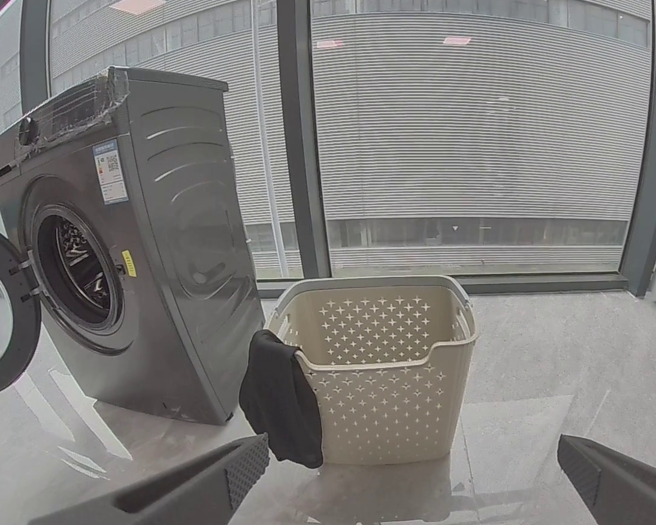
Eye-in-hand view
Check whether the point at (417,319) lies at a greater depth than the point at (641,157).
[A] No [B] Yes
[A] No
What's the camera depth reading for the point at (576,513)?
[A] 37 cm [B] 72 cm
[A] 37 cm
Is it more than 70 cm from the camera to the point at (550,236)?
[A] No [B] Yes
[B] Yes
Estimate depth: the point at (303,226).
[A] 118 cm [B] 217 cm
[A] 118 cm
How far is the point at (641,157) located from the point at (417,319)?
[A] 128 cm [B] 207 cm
[A] 128 cm
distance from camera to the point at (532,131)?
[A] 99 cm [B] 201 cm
[A] 99 cm
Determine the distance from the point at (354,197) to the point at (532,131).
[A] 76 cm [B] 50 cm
[A] 76 cm
